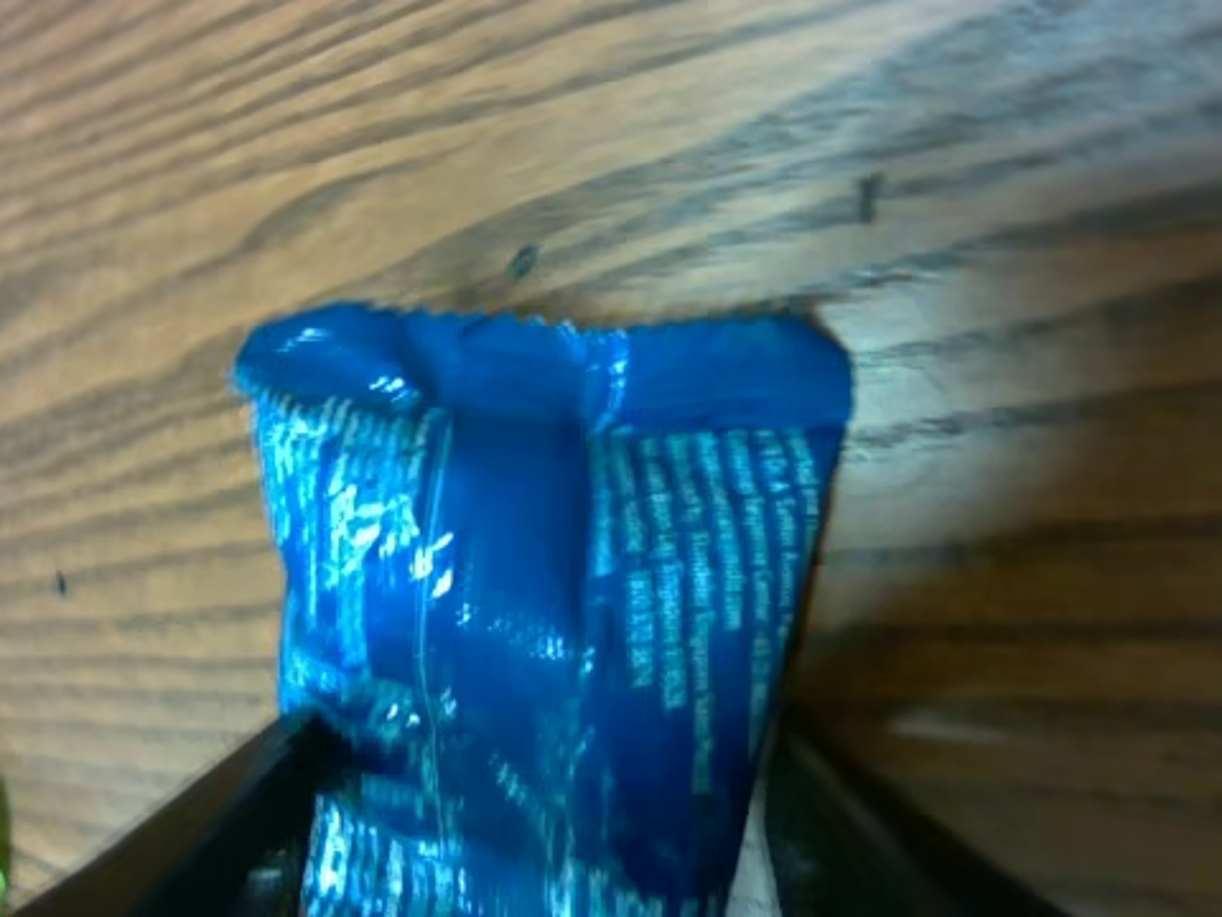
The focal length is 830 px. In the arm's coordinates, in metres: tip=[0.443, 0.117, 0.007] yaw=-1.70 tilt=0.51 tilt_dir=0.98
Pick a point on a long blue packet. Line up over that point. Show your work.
Long blue packet: at (548, 482)
Spot straight below the gripper: (535, 757)
Offset right in the picture ≈ 0.003 m
Offset up in the picture ≈ 0.034 m
Picture right, in the arm's axes = (cos(yaw), sin(yaw)) = (cos(-1.70), sin(-1.70)) = (-0.129, -0.992)
Picture up, in the arm's axes = (-sin(yaw), cos(yaw)) = (0.992, -0.129)
Move = offset right · picture right + offset up · picture up = 0.003 · (-0.129, -0.992) + 0.034 · (0.992, -0.129) = (0.033, -0.007) m
New position = tip + move = (0.443, 0.117) + (0.033, -0.007) = (0.476, 0.110) m
Distance to move = √(0.033² + (-0.007)²) = 0.034 m
Lined up to begin with (within 0.02 m)? 0.034 ≥ 0.02, so no
